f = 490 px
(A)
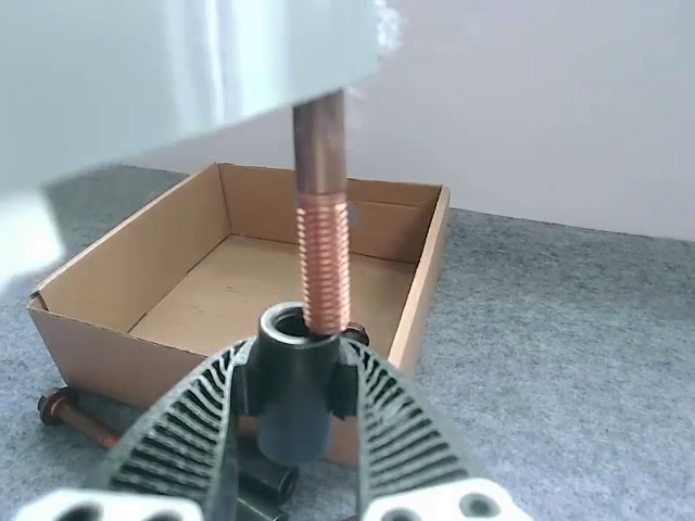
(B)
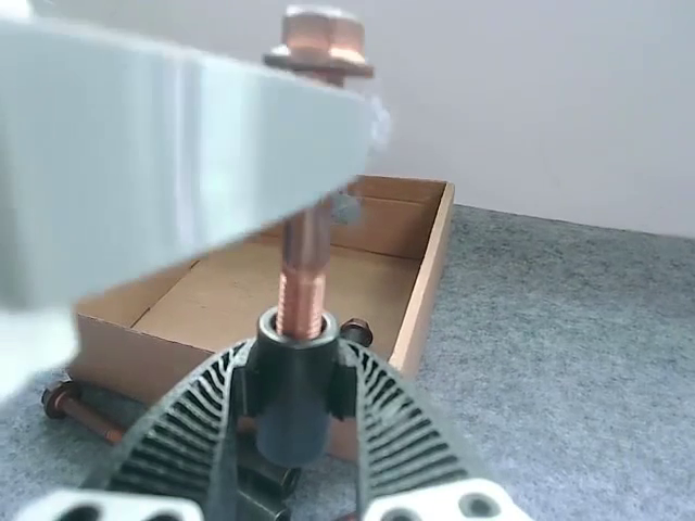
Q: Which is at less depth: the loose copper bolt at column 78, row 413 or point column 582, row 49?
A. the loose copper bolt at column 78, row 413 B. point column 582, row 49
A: A.
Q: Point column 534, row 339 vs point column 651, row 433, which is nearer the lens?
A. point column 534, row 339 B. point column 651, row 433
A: B.
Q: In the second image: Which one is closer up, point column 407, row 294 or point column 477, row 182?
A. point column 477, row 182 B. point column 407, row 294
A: B.
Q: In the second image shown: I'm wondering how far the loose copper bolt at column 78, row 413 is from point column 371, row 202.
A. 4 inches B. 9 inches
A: B.
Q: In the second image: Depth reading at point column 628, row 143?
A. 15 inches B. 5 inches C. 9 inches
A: A.
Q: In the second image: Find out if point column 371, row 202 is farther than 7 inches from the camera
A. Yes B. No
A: A.
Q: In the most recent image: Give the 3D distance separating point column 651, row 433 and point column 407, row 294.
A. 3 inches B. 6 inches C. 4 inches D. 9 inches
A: B.
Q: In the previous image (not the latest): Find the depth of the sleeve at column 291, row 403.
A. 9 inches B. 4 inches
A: B.
